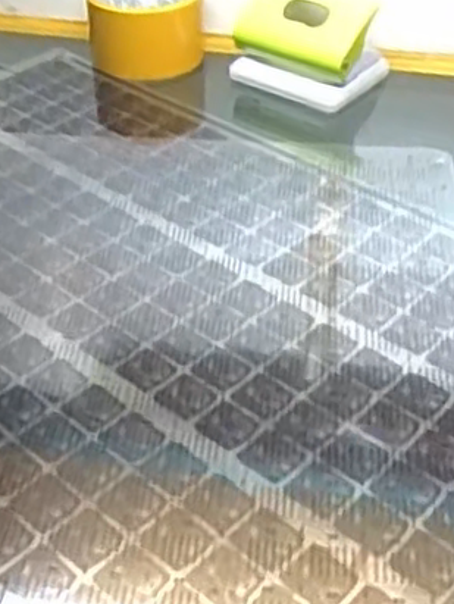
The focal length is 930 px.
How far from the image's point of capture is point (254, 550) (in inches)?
15.32

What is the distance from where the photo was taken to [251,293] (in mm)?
521

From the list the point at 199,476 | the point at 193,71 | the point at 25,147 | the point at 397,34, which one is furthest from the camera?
the point at 397,34

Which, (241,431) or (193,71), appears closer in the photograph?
(241,431)

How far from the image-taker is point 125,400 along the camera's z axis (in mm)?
457

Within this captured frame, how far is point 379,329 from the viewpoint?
19.55 inches

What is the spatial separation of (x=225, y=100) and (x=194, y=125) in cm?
10.8

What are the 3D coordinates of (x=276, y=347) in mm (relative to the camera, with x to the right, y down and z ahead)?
(26, 24, 487)

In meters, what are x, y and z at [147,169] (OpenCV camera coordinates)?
(-0.054, -0.090, 0.629)

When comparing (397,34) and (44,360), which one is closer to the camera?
(44,360)

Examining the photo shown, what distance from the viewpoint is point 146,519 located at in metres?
0.402

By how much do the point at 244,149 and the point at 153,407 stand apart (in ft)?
0.837

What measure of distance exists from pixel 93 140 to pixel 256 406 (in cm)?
28.7

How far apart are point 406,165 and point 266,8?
6.99 inches

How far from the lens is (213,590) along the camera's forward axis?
14.80 inches

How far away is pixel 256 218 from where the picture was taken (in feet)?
1.904

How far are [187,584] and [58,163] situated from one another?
341 millimetres

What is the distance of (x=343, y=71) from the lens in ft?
2.206

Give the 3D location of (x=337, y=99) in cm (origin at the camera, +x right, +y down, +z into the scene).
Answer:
(8.2, -15.1, 69.1)

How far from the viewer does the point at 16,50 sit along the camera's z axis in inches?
33.83

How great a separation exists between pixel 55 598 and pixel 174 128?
1.283 ft

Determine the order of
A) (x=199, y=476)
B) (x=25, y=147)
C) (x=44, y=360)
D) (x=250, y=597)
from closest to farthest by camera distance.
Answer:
(x=250, y=597), (x=199, y=476), (x=44, y=360), (x=25, y=147)

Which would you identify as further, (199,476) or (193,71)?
(193,71)
